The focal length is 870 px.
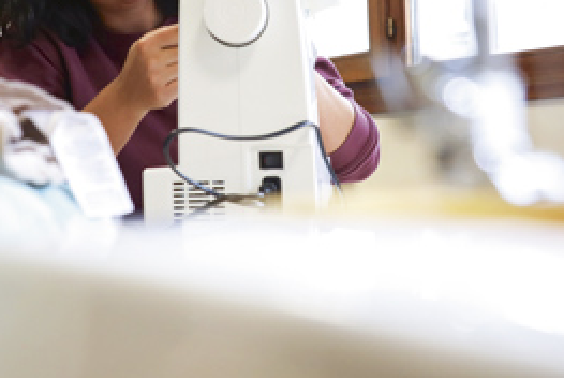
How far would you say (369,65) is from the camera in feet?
7.64

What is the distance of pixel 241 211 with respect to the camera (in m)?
0.74

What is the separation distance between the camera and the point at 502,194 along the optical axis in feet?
1.35

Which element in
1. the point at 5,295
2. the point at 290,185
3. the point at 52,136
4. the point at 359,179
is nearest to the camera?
the point at 5,295

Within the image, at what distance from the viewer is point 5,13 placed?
1465 mm

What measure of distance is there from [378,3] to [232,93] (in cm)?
153

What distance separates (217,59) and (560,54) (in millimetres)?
1203

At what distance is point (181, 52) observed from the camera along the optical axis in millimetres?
830

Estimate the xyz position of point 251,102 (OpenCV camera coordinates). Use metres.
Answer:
(-0.03, -0.08, 0.81)

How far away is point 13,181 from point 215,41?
41 centimetres

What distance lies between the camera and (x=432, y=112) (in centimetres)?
211

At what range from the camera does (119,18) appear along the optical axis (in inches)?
60.0

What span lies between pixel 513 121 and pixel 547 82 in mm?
113

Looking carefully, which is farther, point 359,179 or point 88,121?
point 359,179

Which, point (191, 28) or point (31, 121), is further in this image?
point (191, 28)

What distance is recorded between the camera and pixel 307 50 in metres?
0.83

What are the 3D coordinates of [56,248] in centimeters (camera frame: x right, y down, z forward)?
(-6, 1, 22)

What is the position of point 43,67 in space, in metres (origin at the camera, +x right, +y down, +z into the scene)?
(-0.39, -0.20, 1.42)

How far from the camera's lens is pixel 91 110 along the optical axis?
3.74ft

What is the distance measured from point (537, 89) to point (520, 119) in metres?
0.07

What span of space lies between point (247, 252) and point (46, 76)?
1.26 meters

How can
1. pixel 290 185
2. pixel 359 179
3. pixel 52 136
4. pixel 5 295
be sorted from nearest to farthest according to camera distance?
pixel 5 295
pixel 52 136
pixel 290 185
pixel 359 179

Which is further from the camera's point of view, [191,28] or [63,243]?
[191,28]
